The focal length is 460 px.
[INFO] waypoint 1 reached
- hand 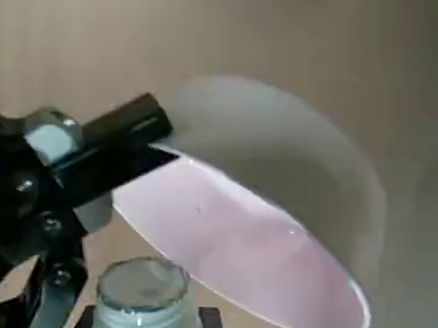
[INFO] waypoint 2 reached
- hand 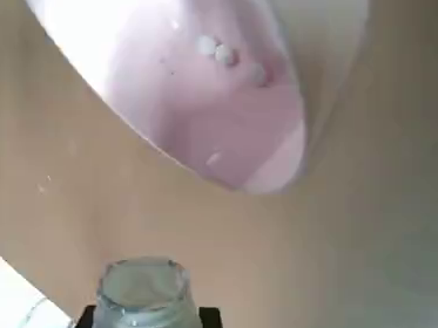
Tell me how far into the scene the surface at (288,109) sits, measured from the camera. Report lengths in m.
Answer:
0.157m
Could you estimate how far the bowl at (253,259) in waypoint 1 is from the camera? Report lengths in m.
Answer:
0.228m
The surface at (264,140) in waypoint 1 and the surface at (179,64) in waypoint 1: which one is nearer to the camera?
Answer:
The surface at (264,140) in waypoint 1
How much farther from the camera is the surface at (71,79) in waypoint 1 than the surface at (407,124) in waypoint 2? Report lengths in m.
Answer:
0.118m
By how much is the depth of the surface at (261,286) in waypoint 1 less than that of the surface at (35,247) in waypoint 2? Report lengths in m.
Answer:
0.326m
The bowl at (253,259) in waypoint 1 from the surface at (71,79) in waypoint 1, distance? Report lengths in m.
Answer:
0.252m
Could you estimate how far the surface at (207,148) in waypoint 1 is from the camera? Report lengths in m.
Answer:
0.134m
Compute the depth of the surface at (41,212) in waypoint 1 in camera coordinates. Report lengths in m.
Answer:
0.127m
